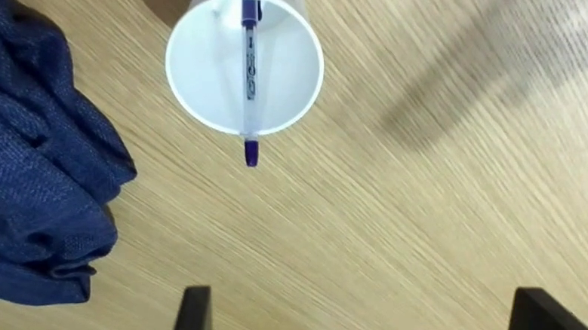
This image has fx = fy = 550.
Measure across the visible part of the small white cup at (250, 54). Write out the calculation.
Actual span ≈ 8.7 cm
Endpoints: (166, 54), (322, 54)
Span in the image = 322 − 166 = 156 px
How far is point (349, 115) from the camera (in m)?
0.45
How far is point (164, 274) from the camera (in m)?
0.63
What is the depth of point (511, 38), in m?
0.40
